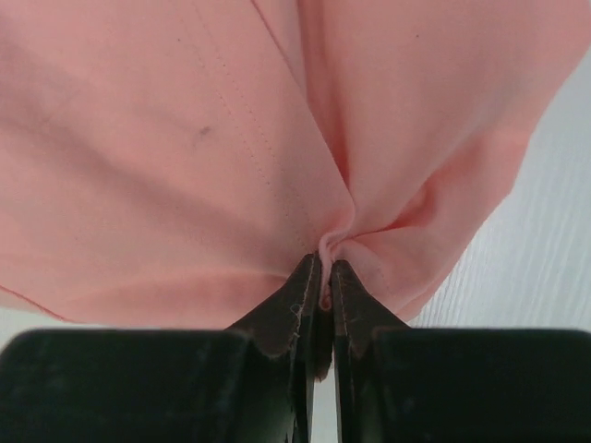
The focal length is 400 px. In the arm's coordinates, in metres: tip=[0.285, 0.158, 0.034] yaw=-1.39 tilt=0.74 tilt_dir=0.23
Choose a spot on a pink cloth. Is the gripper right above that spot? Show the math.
Pink cloth: at (187, 140)
Spot straight below the gripper: (325, 263)
Error right in the image: about -0.049 m
Error up in the image: about 0.047 m
Image right, in the arm's axes = (cos(yaw), sin(yaw)) = (cos(-1.39), sin(-1.39)) = (0.180, -0.984)
Image up, in the arm's axes = (-sin(yaw), cos(yaw)) = (0.984, 0.180)
Move = error right * image right + error up * image up = -0.049 * (0.180, -0.984) + 0.047 * (0.984, 0.180) = (0.037, 0.057) m
New position = tip + move = (0.285, 0.158) + (0.037, 0.057) = (0.322, 0.215) m
Distance to move = sqrt(0.037^2 + 0.057^2) = 0.068 m
Lined up (within 0.02 m)? 0.068 >= 0.02, so no
